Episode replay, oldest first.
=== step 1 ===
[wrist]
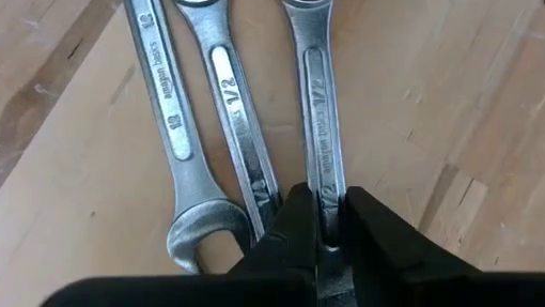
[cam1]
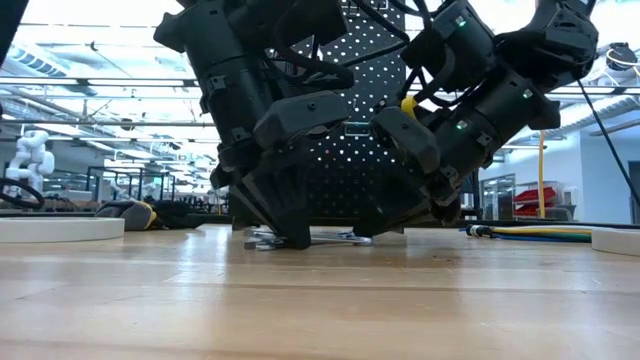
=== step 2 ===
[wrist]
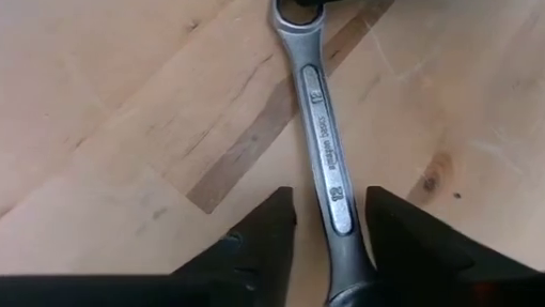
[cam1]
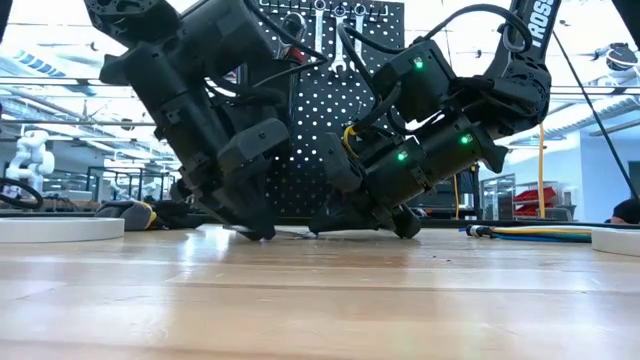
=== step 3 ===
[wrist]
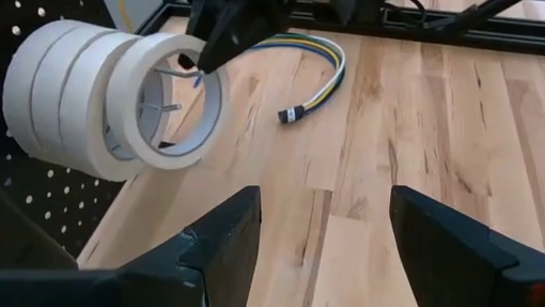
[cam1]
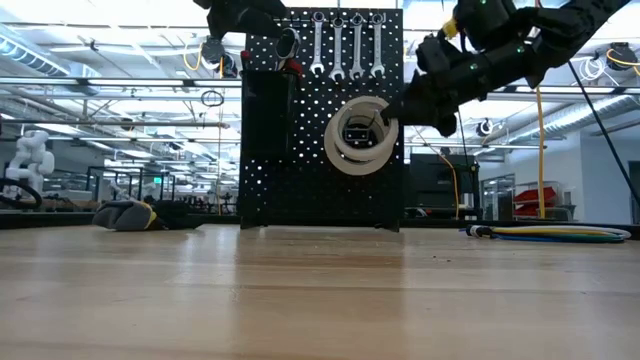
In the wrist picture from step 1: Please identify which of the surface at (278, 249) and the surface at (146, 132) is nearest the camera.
the surface at (278, 249)

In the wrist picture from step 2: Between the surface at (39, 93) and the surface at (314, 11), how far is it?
0.080 metres

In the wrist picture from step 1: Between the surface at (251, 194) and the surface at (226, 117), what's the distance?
About 0.023 metres.

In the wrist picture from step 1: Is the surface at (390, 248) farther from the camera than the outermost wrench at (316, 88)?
no

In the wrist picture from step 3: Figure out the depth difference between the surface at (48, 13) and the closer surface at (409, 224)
Something like 0.185 metres.

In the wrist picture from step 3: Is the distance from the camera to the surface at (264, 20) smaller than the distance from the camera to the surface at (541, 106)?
yes

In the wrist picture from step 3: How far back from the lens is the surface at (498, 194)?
I'd estimate 0.376 metres.

